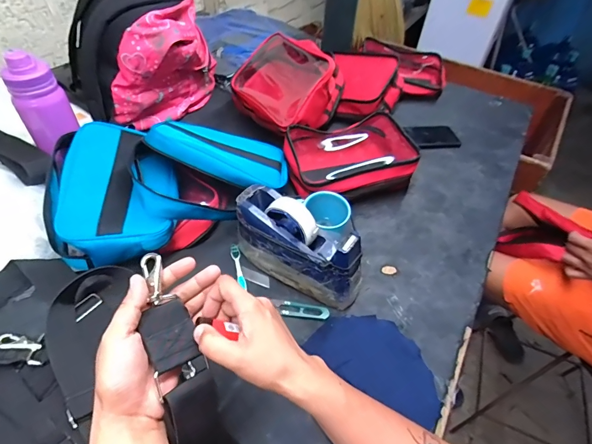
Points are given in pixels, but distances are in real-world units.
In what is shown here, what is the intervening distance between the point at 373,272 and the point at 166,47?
55.9cm

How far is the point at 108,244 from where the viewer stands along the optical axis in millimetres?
503

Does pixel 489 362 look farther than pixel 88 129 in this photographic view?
Yes

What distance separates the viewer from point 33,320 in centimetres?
48.9

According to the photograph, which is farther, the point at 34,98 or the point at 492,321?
the point at 492,321

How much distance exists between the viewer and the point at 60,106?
1.974 ft

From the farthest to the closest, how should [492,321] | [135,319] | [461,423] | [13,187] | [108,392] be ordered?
[492,321] > [461,423] > [13,187] > [135,319] > [108,392]

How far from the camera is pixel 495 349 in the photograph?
1.345 metres

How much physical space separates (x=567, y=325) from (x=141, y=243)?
0.844 m

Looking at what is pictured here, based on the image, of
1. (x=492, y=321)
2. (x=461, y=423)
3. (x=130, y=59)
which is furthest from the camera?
(x=492, y=321)

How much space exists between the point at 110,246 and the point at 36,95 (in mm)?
294

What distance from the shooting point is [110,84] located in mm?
709

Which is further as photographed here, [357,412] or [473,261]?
[473,261]

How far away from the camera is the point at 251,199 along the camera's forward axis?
0.531 m

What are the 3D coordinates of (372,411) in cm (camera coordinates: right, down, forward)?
(7.1, 17.4, 32.1)

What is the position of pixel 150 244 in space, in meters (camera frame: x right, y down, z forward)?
(-0.214, 0.032, 0.513)

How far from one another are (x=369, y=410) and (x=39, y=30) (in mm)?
1220

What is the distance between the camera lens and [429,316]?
0.526 meters

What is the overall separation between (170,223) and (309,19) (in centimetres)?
181.0

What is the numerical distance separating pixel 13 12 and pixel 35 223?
0.720 metres

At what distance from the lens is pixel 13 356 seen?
1.438ft

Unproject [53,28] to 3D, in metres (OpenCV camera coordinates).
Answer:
(-0.682, -0.545, 0.986)

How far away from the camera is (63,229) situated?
50.9 cm
